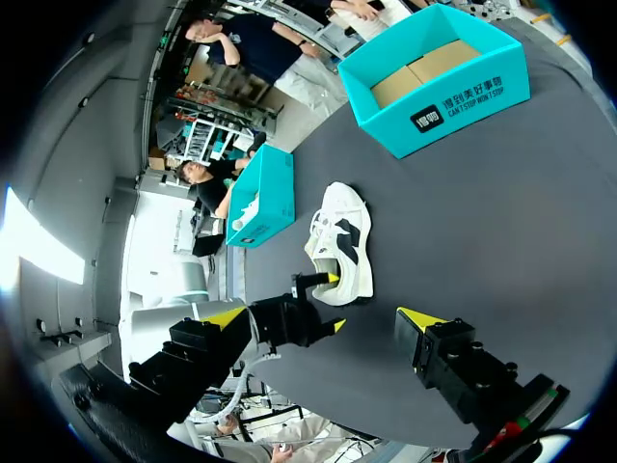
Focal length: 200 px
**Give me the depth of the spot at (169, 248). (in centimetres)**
344

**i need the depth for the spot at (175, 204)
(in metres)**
3.80

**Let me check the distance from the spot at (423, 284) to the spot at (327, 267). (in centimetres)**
20

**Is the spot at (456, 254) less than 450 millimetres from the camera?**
Yes

